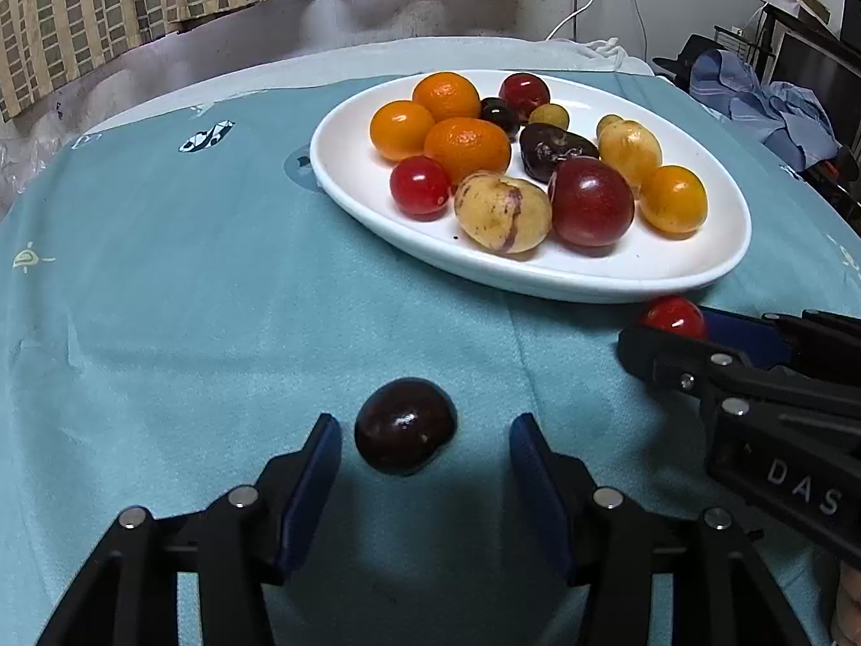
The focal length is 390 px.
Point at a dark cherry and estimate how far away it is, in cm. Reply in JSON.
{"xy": [404, 435], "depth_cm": 10.9}
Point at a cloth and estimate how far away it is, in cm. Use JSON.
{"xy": [201, 298], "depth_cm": 16.1}
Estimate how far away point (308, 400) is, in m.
0.130
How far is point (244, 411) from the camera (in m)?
0.127
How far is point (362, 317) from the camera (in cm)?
15.3
